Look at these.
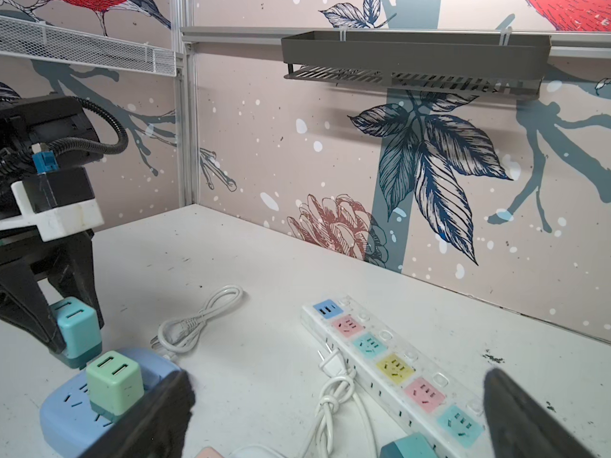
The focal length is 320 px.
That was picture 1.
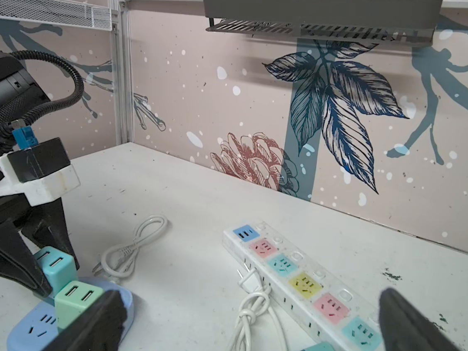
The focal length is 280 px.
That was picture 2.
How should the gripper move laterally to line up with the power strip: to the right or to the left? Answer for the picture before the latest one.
Right.
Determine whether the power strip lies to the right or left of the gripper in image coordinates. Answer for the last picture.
Right.
